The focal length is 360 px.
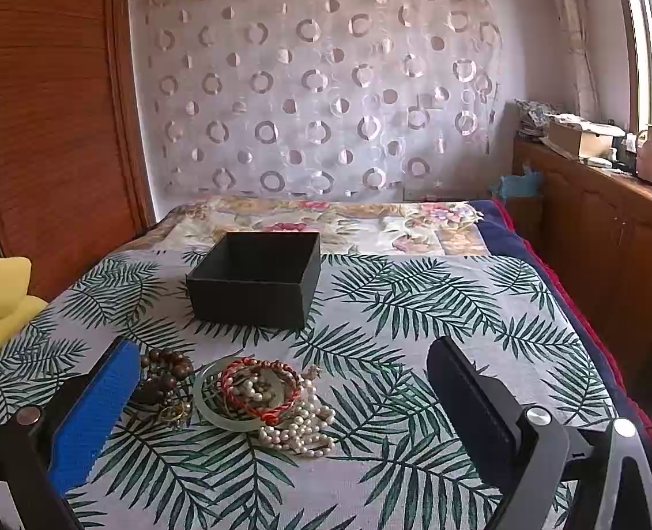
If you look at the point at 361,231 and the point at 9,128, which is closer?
the point at 9,128

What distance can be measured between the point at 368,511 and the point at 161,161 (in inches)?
97.97

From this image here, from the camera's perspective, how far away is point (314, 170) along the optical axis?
2.194 m

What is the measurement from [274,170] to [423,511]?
7.205ft

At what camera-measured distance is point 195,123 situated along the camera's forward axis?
6.824 feet

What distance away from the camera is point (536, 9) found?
60.94 inches

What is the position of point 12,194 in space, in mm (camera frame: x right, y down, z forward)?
(-878, -186, 696)

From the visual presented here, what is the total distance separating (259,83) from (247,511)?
220.2 cm

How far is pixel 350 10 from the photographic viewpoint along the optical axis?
1710 mm

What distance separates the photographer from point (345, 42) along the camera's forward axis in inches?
71.23

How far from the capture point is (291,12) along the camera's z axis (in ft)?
5.677

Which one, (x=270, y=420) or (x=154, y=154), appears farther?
(x=154, y=154)

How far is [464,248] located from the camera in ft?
3.745

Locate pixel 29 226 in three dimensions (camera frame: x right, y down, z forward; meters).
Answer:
(-0.871, -0.099, 0.778)

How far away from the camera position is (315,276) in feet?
1.409

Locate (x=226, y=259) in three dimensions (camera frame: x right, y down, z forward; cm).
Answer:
(-13.0, -0.7, 45.6)

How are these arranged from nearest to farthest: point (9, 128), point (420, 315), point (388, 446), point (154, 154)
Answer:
point (388, 446), point (420, 315), point (9, 128), point (154, 154)

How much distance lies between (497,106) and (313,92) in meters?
1.177

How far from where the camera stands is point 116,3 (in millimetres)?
982

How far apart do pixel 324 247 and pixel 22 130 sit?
1059 millimetres

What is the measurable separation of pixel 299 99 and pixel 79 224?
148.2 cm

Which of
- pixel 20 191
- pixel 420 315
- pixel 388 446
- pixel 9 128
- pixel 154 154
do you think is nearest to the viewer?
pixel 388 446

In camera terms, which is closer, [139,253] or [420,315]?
[420,315]
